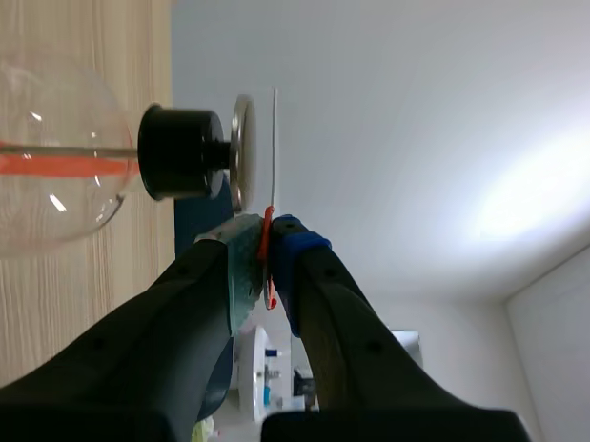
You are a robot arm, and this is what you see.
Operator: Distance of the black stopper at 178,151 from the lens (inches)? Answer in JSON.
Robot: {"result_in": 5.4}
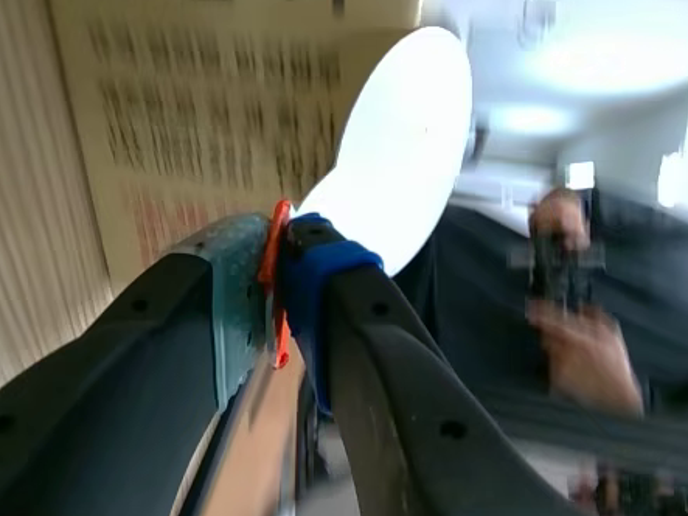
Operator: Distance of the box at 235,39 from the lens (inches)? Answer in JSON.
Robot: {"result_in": 5.9}
